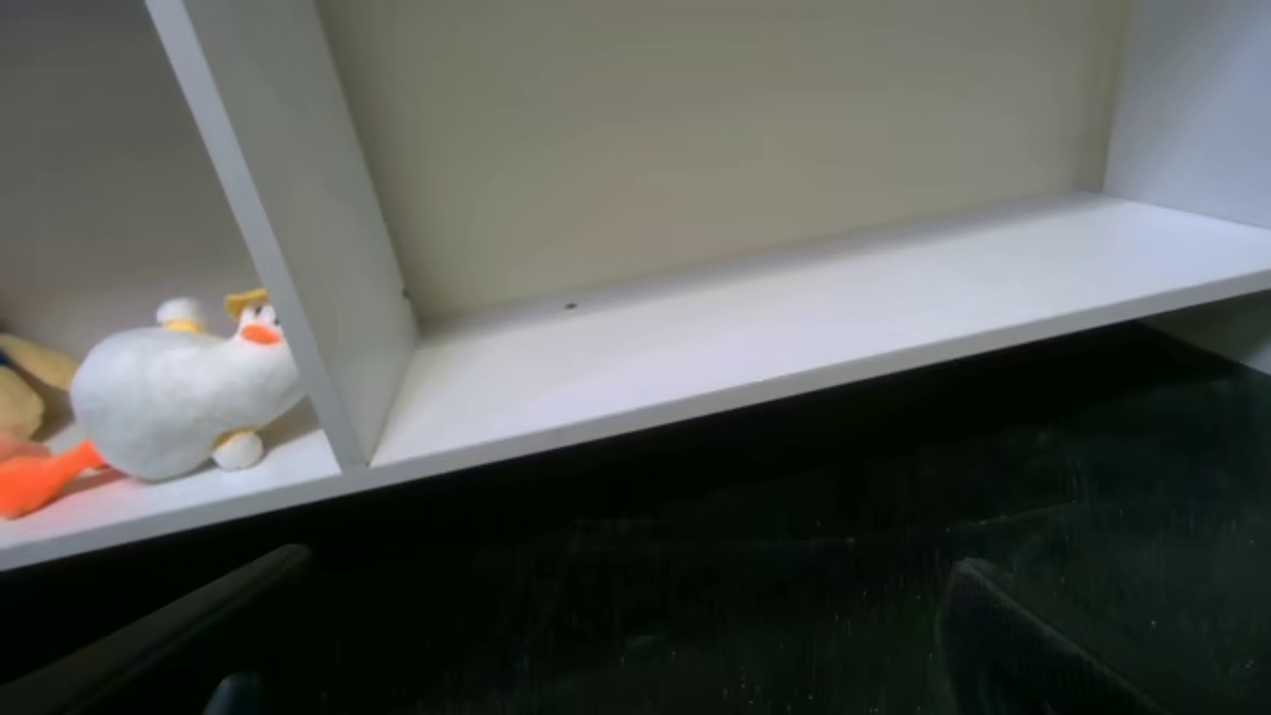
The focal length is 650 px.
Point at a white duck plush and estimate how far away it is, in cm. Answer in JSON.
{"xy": [179, 390], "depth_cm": 30.8}
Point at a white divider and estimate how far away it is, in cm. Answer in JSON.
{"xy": [245, 46], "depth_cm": 27.1}
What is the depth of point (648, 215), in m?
0.47
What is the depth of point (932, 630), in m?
0.28
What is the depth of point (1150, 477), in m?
0.33
